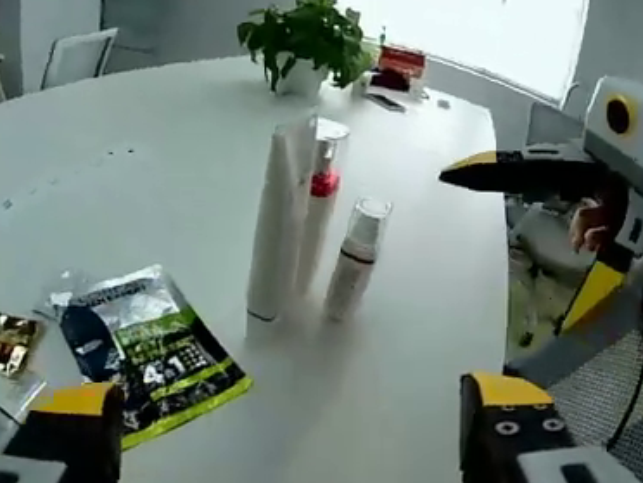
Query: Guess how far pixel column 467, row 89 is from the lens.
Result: approximately 209.8 cm
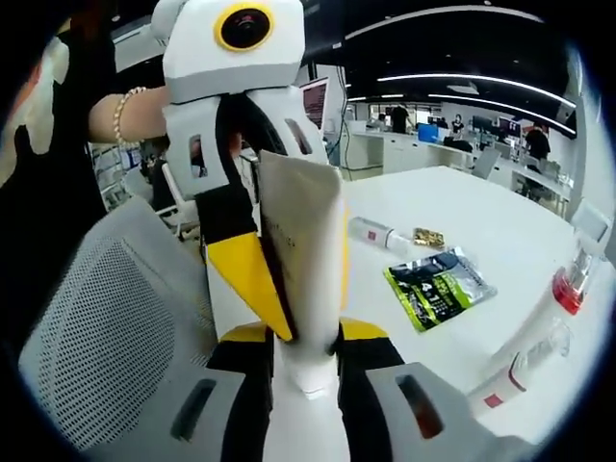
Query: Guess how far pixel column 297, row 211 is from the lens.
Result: approximately 6.3 cm
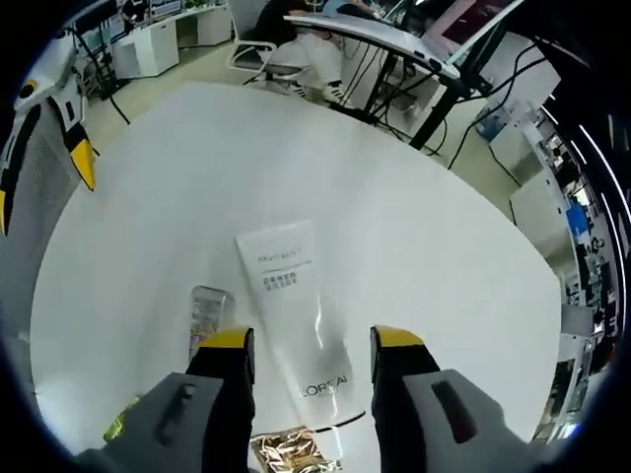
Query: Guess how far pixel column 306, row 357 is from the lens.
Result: approximately 13.6 cm
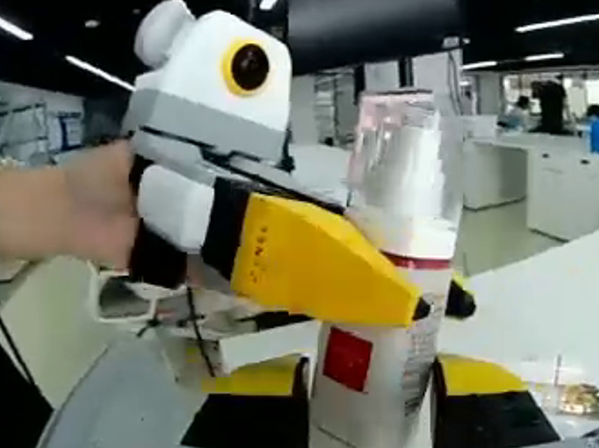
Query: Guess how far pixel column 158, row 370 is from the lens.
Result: approximately 35.1 cm
